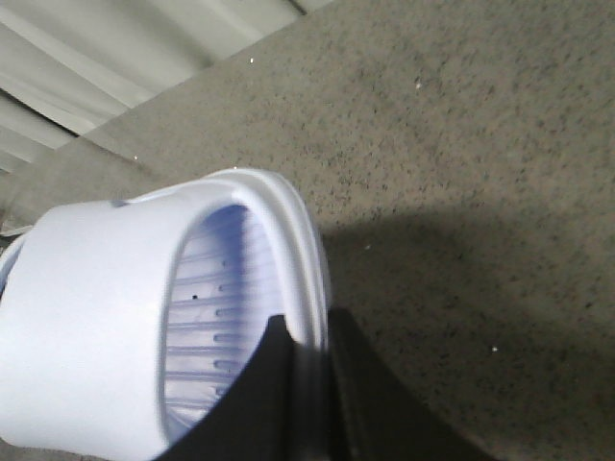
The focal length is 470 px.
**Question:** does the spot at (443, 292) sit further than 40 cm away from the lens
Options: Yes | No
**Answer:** No

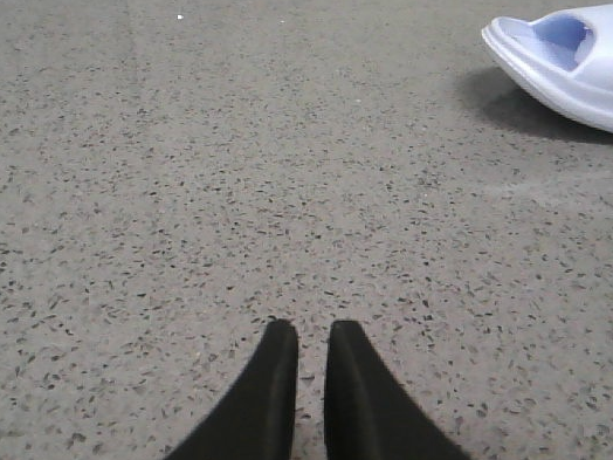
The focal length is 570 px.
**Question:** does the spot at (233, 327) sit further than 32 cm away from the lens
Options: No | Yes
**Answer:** No

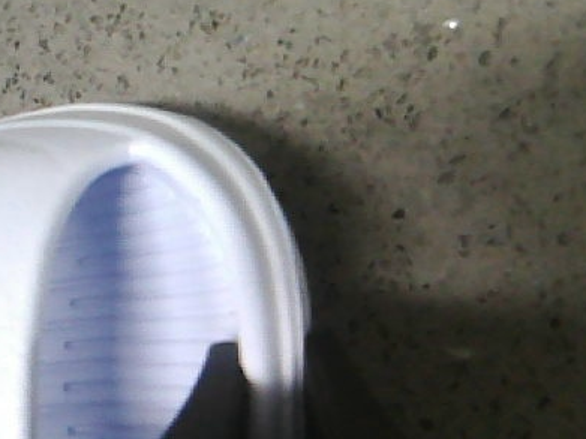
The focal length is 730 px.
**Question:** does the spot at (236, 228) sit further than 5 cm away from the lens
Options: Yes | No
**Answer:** Yes

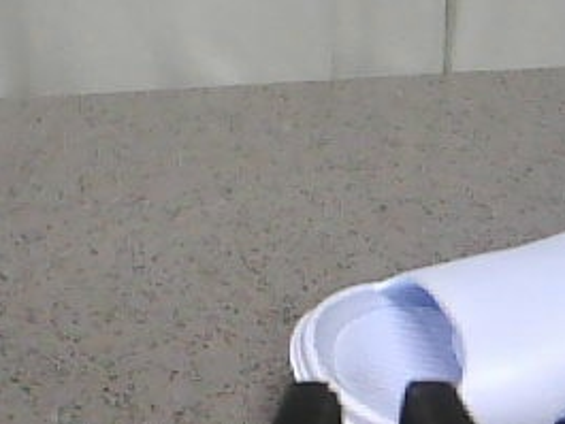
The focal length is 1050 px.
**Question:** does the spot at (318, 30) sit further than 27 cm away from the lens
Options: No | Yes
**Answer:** Yes

